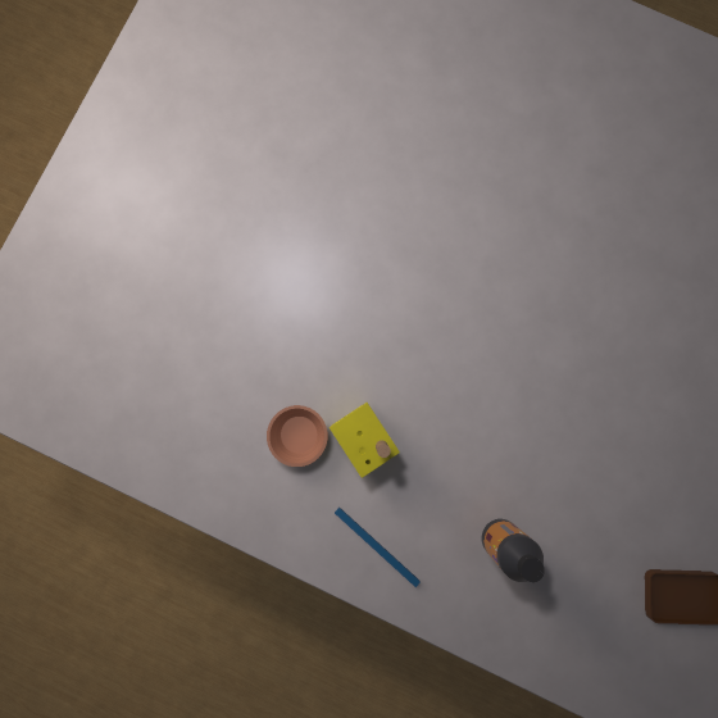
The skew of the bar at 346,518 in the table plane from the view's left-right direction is 42°.
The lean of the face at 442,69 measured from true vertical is 90°.
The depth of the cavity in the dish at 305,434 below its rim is 2.2 cm.
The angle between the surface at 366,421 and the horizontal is 0°.
